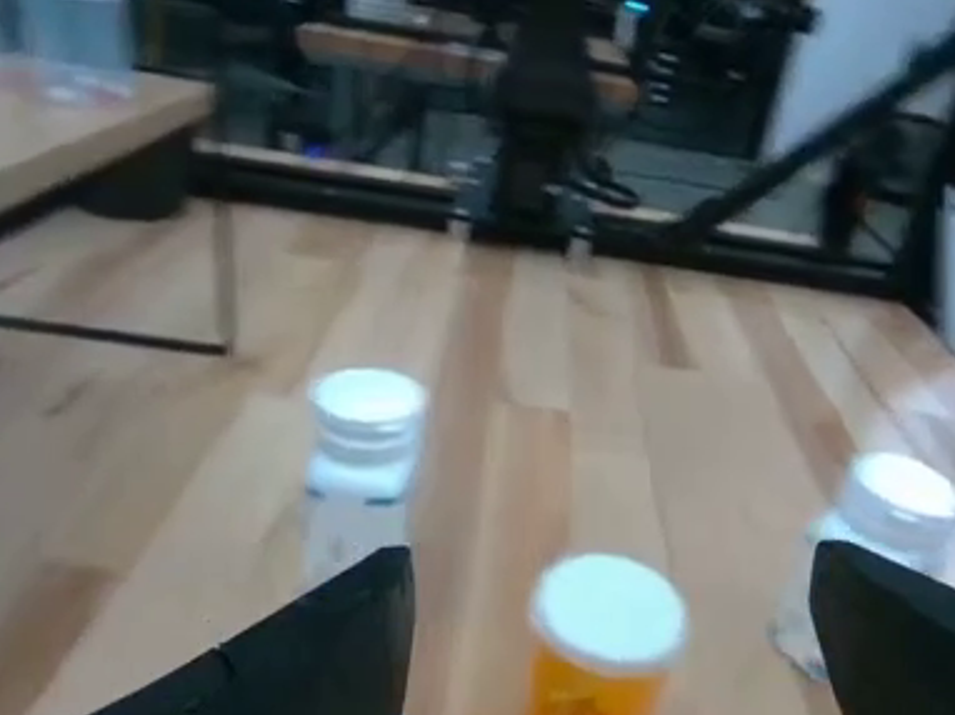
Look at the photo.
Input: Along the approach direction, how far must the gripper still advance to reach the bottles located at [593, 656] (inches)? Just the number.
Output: 3.5
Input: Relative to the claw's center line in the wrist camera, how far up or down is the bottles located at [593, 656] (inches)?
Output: down by 2.9
